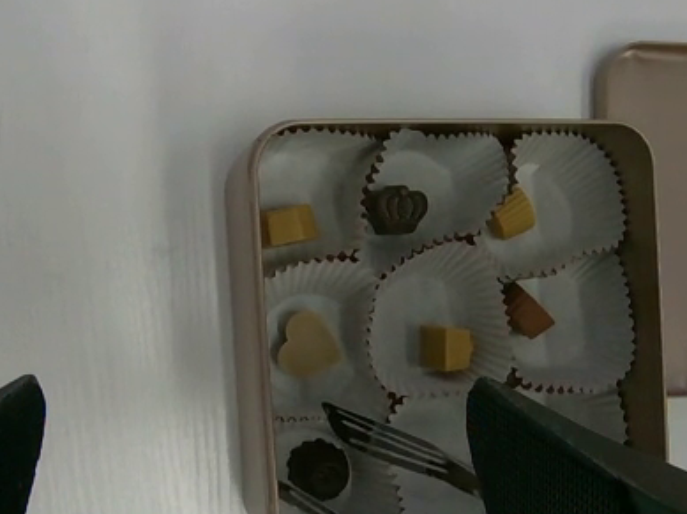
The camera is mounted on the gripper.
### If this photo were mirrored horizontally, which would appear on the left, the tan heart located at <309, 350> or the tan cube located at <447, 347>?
The tan cube

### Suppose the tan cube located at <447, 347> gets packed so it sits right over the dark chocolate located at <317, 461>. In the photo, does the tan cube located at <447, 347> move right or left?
Left

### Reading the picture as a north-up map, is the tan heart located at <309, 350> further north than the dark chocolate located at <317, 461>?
Yes

